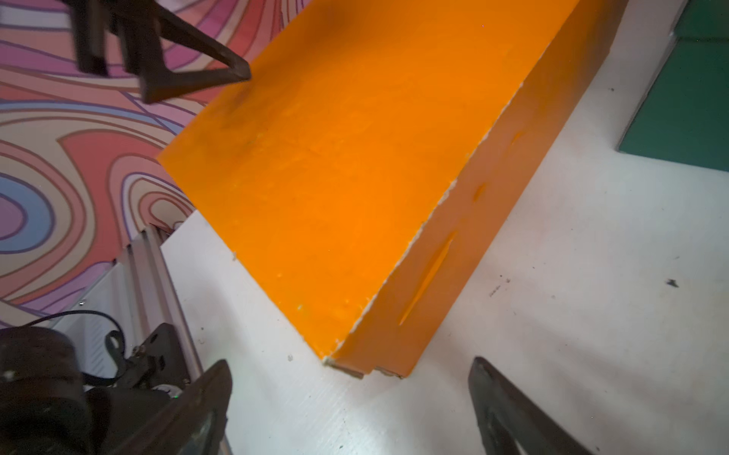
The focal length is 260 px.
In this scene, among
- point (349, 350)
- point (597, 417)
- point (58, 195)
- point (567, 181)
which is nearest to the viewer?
point (349, 350)

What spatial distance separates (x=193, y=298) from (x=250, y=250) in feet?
0.768

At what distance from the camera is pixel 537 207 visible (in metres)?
0.197

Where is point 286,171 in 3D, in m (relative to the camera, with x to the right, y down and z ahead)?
(-0.037, -0.029, 0.144)

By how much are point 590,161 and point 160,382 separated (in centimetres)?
41.9

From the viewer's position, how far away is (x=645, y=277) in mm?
153

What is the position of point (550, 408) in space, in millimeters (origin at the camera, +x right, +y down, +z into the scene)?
(109, 93, 141)

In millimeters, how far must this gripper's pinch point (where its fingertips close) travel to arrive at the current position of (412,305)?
39

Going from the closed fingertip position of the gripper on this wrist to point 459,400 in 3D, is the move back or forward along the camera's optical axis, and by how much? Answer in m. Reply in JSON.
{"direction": "forward", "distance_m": 0.062}

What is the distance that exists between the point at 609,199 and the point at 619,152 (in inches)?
1.66

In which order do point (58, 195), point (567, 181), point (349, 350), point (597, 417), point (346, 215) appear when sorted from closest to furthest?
point (349, 350) < point (346, 215) < point (597, 417) < point (567, 181) < point (58, 195)

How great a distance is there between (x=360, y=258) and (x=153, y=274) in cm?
38.3

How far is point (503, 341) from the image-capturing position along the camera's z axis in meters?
0.164

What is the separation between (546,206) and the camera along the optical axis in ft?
0.639

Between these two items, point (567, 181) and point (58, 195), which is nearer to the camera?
point (567, 181)

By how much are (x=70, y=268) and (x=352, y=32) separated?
516 millimetres

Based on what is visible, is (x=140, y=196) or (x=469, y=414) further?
(x=140, y=196)

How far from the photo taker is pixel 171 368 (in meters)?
0.250

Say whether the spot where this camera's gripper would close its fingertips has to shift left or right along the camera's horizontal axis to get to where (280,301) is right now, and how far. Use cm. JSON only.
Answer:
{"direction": "left", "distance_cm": 2.9}

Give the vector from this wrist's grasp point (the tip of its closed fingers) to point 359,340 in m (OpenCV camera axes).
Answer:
(0.002, -0.013, -0.004)

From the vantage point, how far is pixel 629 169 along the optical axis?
185mm

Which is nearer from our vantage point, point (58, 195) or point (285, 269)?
point (285, 269)

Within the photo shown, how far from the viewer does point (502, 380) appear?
3.10 inches

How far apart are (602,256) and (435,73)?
15.4cm

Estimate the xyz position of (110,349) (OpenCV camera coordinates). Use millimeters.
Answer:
(-254, 119, 268)

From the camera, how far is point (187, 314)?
0.954 feet

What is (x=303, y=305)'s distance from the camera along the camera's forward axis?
9.6 centimetres
